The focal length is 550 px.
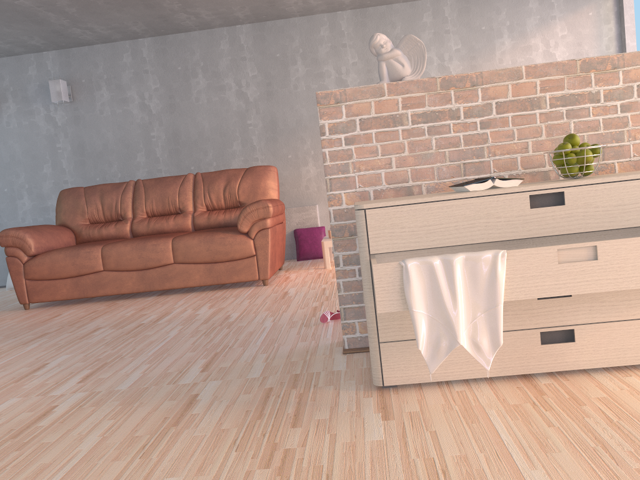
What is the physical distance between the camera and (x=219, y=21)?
556 cm

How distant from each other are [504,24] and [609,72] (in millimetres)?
3884

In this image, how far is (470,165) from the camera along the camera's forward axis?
2.16 metres

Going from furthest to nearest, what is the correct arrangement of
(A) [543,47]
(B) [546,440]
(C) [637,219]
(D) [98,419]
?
1. (A) [543,47]
2. (D) [98,419]
3. (C) [637,219]
4. (B) [546,440]

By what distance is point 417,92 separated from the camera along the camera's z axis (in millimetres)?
2147

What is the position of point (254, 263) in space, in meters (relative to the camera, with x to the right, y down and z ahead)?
(-0.50, 0.18, 4.20)

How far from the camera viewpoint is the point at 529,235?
1.72 m

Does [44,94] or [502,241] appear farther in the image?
[44,94]

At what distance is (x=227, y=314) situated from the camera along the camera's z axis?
3.33m

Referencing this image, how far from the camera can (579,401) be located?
5.12ft

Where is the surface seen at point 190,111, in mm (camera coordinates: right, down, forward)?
(-1373, -1359, 5866)

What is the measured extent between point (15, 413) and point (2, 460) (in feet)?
1.39

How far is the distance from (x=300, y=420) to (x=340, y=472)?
35 cm

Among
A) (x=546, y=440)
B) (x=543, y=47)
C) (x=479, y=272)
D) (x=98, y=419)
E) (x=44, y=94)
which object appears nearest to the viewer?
(x=546, y=440)

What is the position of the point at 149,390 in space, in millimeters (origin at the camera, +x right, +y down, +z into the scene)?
(-640, 565, 2075)

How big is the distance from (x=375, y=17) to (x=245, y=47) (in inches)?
54.1

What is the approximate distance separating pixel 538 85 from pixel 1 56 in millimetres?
5836

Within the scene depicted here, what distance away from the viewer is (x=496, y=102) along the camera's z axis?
2132 millimetres

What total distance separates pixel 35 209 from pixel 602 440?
6139mm

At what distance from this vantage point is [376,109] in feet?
7.09

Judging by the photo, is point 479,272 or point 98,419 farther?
point 98,419

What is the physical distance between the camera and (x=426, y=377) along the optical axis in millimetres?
1786

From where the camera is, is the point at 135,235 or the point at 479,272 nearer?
the point at 479,272
